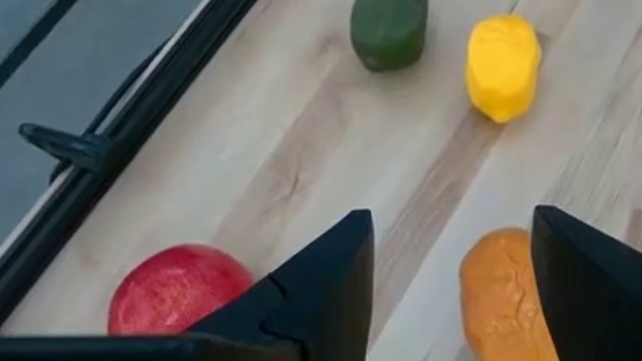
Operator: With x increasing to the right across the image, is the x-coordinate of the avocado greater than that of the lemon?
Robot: no
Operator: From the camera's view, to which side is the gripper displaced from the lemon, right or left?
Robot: left
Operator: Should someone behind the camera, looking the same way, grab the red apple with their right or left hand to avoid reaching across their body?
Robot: left
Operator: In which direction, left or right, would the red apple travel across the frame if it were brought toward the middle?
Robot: right
